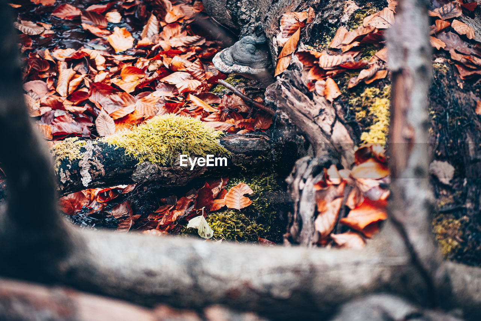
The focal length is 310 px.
(1) teleop here, will the stick lying on leaves fit between the pads at 2.3 centimetres open?
Solution: yes
(2) The bracket fungus length in cm? Leave out the unit.
Solution: 13.3
(3) Okay, and how long is the brown dry leaf at [287, 52] in cm? Leave out the unit.
Solution: 10.3
(4) Pick the nearer of the bracket fungus and the brown dry leaf at [287, 52].
Solution: brown dry leaf
(5) Checking: how far is the stick lying on leaves from my camera right now in cm? Leave out the unit.
Solution: 69.6
